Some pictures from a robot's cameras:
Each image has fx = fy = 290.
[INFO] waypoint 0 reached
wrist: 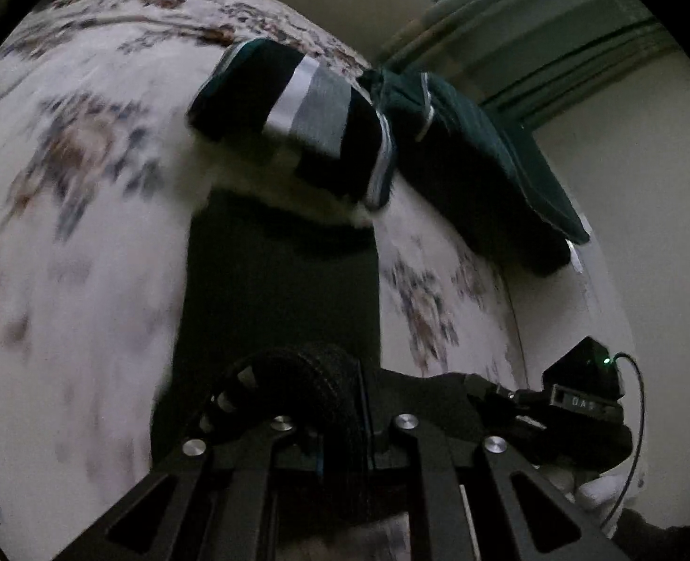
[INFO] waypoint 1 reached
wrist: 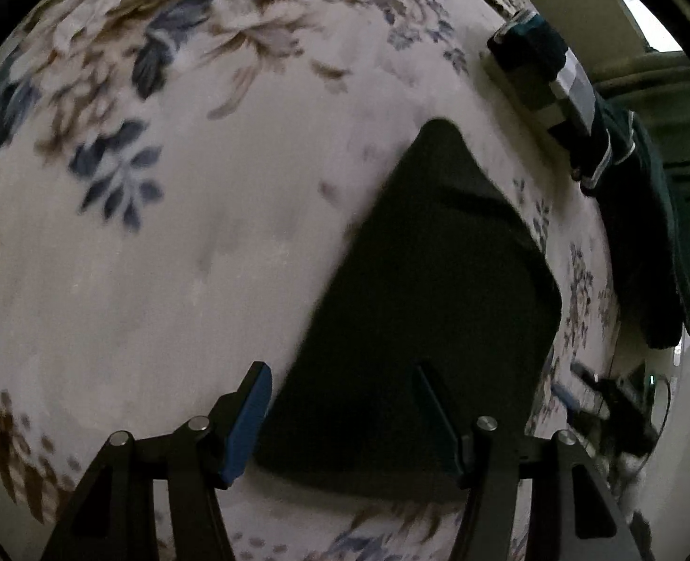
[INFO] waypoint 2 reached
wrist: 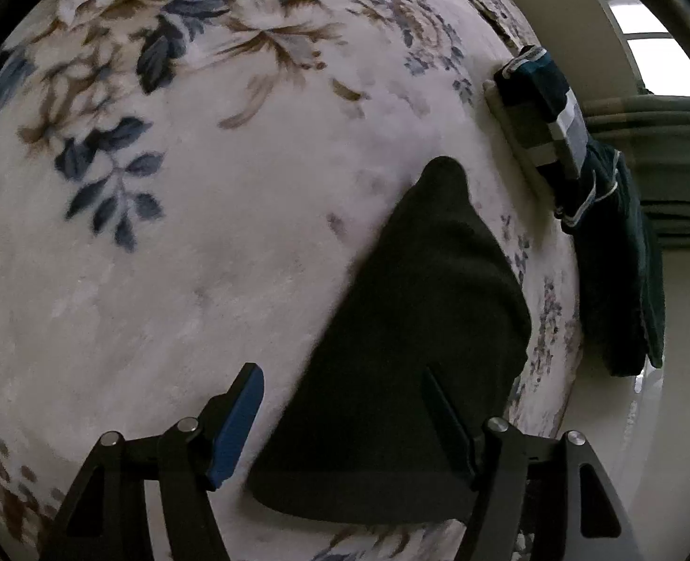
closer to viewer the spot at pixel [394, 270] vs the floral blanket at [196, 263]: The floral blanket at [196, 263].
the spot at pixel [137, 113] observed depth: 10.2 centimeters.
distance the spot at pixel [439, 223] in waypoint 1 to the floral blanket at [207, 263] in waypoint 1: 15.2 centimeters.
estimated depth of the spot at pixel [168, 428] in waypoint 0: 18.0 centimeters.
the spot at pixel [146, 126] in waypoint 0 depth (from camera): 26.3 centimeters.
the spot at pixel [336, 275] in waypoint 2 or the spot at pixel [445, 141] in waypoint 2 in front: The spot at pixel [336, 275] in waypoint 2.
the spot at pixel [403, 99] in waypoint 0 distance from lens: 59.2 centimeters.
